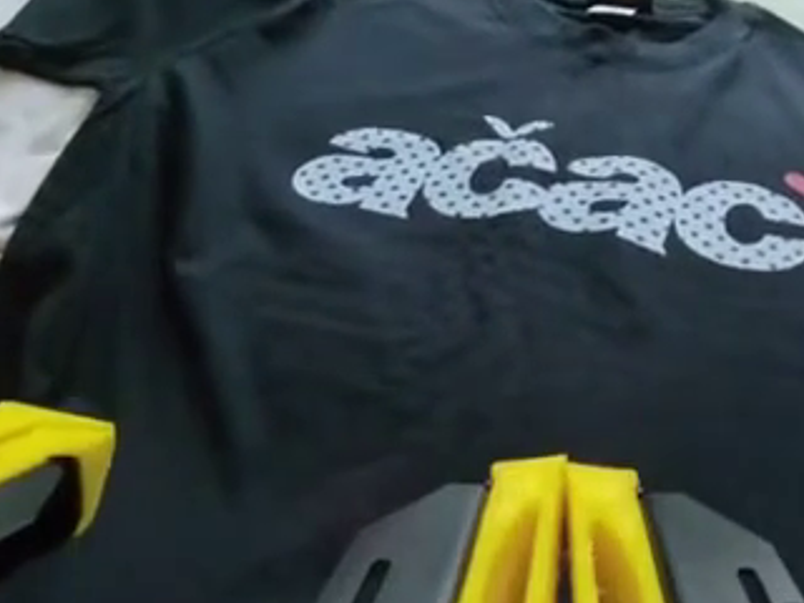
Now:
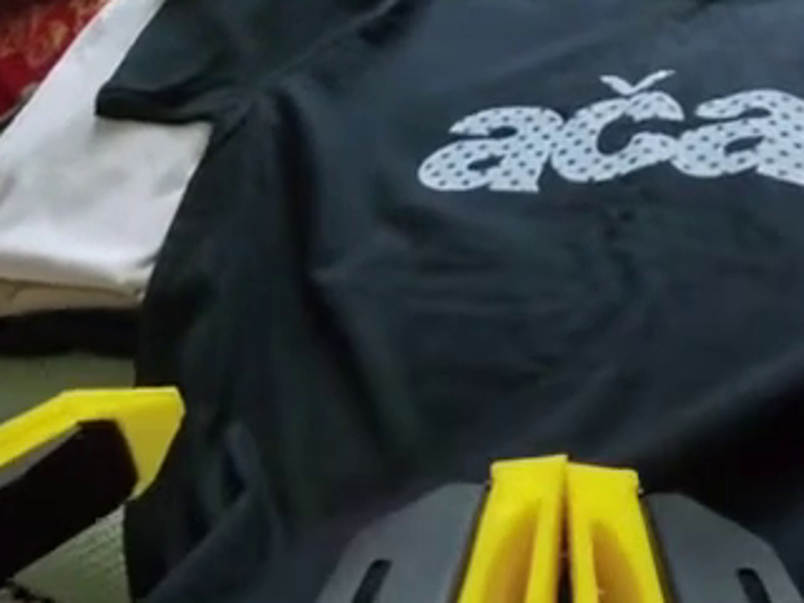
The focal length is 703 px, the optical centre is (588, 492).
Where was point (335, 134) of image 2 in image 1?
[217, 125]
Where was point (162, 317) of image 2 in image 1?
[15, 283]
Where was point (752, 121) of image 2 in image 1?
[620, 185]
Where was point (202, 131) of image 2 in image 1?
[87, 97]
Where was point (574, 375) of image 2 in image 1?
[417, 402]
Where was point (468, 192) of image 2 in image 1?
[338, 207]
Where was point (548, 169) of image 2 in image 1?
[419, 198]
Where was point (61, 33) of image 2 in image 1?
out of view
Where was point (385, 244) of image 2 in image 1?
[249, 246]
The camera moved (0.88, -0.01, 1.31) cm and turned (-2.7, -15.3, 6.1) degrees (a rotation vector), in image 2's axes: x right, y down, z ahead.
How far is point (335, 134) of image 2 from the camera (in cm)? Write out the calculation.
Match in image 1: (217, 125)
Lens distortion: too large to triangulate
Depth ≈ 37.5 cm
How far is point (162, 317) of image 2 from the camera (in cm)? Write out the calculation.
Match in image 1: (15, 283)
Lens distortion: too large to triangulate
Depth ≈ 33.2 cm
